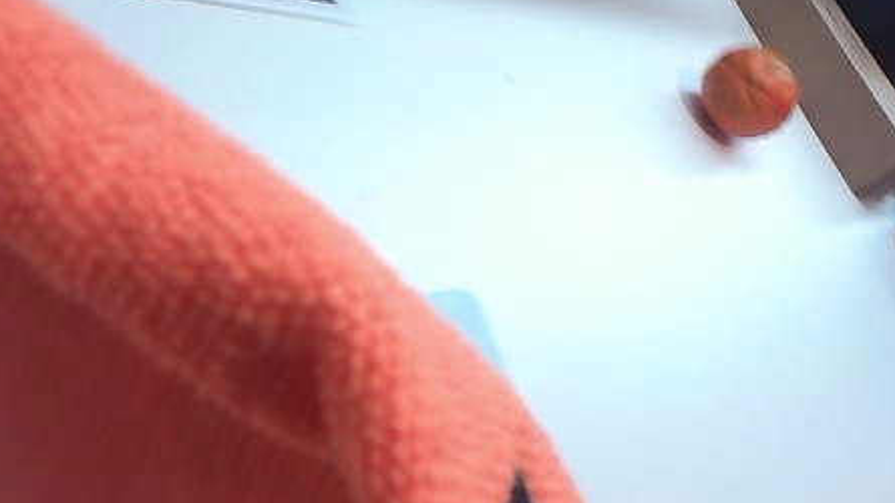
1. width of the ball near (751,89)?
3.0 inches
